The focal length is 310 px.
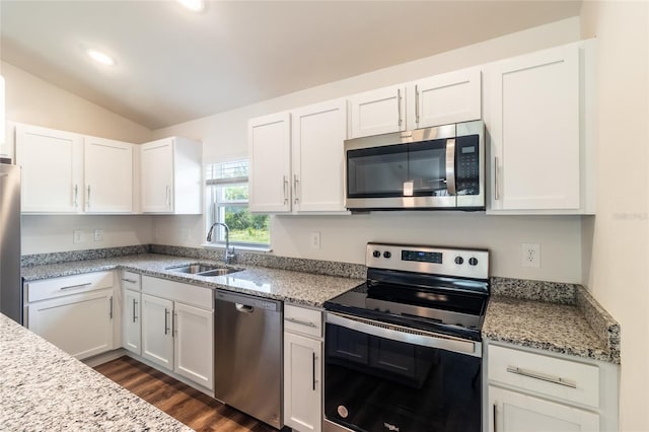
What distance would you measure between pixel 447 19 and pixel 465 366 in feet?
5.78

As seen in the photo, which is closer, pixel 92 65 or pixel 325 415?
pixel 325 415

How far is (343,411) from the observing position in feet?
5.26

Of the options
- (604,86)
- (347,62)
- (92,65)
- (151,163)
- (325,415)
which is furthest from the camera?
(151,163)

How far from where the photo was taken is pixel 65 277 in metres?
2.57

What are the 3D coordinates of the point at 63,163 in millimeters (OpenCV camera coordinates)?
(-2353, -471, 2781)

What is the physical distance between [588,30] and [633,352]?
54.4 inches

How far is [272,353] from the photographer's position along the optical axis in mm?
1858

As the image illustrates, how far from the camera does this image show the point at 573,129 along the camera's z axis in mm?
1354

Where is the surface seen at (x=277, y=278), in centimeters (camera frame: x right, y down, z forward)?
(-35, 46, 228)

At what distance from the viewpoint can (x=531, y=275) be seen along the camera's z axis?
1700 millimetres

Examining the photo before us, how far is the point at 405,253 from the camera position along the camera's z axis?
1996 millimetres

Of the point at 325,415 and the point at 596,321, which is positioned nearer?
the point at 596,321

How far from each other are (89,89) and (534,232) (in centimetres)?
393

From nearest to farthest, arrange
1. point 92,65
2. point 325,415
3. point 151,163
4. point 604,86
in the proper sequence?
point 604,86 → point 325,415 → point 92,65 → point 151,163

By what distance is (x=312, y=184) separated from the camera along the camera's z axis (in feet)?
6.88

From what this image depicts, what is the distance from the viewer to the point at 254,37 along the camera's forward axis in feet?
6.64

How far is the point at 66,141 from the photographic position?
2.80 meters

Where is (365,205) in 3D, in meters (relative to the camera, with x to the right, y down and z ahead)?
(0.24, -0.06, 1.79)

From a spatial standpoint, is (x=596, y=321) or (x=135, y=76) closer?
(x=596, y=321)

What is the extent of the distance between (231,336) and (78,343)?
1.63 meters

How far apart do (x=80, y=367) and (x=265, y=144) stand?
1.74 m

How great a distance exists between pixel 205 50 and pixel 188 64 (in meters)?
0.28
